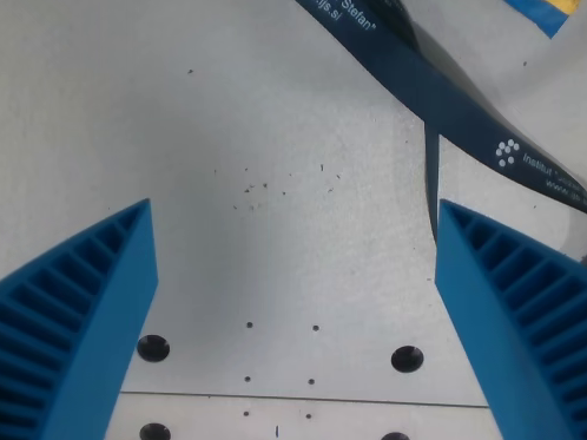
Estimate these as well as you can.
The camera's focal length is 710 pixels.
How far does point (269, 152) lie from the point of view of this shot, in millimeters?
350 millimeters
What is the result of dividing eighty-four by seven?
Twelve
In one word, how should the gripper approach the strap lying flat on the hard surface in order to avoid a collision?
Slowly
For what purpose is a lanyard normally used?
It is normally worn around the neck to hold a badge, card or keys.
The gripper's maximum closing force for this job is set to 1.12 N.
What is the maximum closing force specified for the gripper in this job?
1.12 N
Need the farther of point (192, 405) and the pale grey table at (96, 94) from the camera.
Point (192, 405)
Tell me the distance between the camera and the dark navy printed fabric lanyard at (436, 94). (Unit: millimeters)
323 millimeters
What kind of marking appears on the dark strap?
White printed text and a dotted logo
